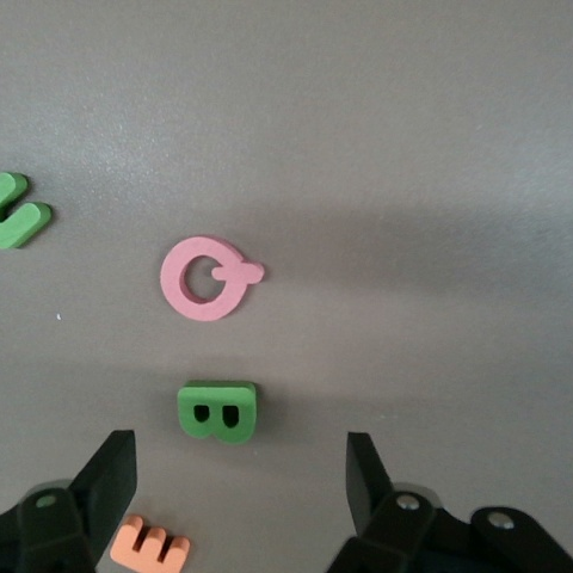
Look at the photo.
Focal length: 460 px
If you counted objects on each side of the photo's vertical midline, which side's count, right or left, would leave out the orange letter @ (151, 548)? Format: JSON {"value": "right"}
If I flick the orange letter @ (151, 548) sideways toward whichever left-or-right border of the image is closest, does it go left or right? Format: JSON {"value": "left"}
